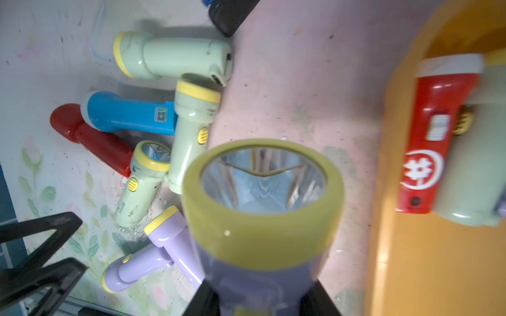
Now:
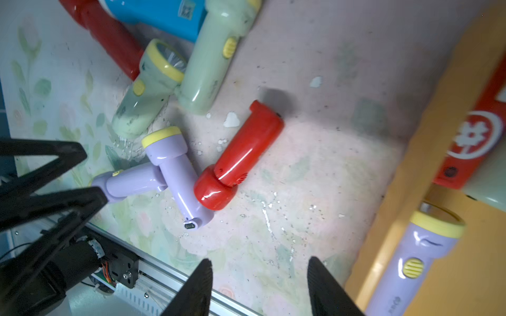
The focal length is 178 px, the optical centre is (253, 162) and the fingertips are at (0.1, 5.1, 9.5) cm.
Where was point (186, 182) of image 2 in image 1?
[190, 252]
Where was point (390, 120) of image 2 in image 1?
[353, 159]
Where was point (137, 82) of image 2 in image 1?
[130, 180]
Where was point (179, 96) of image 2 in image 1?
[169, 183]
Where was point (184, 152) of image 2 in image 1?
[184, 226]
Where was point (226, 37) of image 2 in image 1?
[198, 129]
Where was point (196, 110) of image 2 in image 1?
[184, 191]
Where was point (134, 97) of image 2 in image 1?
[130, 193]
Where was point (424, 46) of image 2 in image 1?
[361, 96]
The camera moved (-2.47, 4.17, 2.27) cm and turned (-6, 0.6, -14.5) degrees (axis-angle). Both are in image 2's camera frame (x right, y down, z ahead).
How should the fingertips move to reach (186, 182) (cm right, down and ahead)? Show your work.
In image 1: (190, 252)
Lens distortion: small, but non-square pixels can throw off triangulation
Depth ≈ 21.4 cm
Right of the camera ≈ -8.1 cm
Down from the camera ≈ 2.2 cm
From the fingertips = (right, down, depth) − fingertips = (-8.1, 2.2, 21.4) − (0.1, 5.1, 9.5) = (-8.2, -2.9, 11.9) cm
Would closing now pinch that exact spot? no
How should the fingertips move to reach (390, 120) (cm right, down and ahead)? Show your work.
In image 1: (353, 159)
Lens distortion: small
Corrected for the turn = (353, 159) rotated by (6, -0.6, 14.5) degrees = (350, 165)
Parallax in y = 165 − 120 = 45 px
Pixels from centre = 165 − 162 = 3 px
Depth = (focal length × move down − pixels from centre × move ahead) ÷ parallax = (178 × 4.17 − 3 × 2.27) ÷ 45 = (742.26 − 6.81) ÷ 45 = 735.45 ÷ 45 = 16.3 cm
Right of the camera ≈ 12.5 cm
Down from the camera ≈ -3.6 cm
From the fingertips = (right, down, depth) − fingertips = (12.5, -3.6, 16.3) − (0.1, 5.1, 9.5) = (12.4, -8.7, 6.8) cm
Would closing now pinch that exact spot? no
